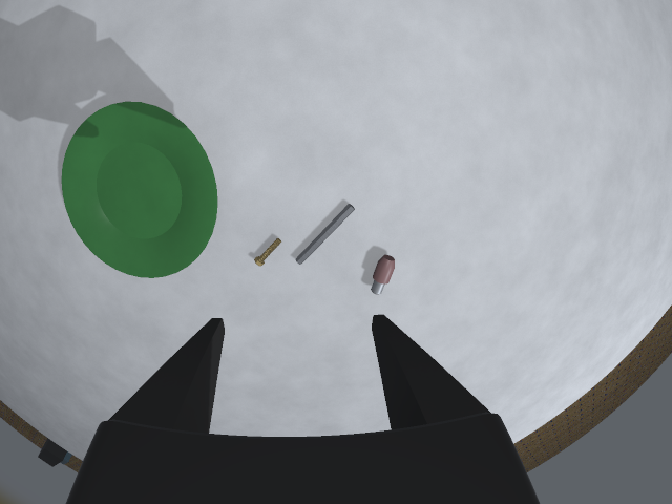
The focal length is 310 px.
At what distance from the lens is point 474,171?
0.781 feet

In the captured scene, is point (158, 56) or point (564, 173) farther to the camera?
point (564, 173)

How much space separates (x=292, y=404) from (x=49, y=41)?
479 millimetres

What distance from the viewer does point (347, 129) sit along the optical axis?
0.21 meters

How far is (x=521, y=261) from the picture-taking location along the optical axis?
0.29 meters

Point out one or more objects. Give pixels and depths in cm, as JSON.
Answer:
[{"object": "bolt", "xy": [267, 252], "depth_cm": 24.8}, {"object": "plug", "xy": [382, 273], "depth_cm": 25.6}, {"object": "plate", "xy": [140, 189], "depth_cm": 21.2}]

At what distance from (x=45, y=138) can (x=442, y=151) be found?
353 mm

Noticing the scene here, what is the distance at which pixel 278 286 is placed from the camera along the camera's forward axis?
27.0 centimetres

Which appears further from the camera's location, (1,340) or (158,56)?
(1,340)

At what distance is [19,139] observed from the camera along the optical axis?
0.17 metres

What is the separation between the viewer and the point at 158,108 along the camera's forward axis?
17.6 centimetres

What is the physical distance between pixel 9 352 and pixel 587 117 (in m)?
0.88

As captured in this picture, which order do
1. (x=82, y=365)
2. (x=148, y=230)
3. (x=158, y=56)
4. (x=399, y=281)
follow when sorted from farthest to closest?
(x=82, y=365) → (x=399, y=281) → (x=148, y=230) → (x=158, y=56)

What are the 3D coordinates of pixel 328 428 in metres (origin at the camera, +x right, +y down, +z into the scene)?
(-0.004, 0.250, 0.388)

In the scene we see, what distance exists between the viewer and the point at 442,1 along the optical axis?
0.17 m

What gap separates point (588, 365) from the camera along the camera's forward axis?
415 millimetres

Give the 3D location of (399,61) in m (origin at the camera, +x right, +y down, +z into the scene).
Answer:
(0.051, -0.138, 0.194)

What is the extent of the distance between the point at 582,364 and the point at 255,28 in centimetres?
65.8
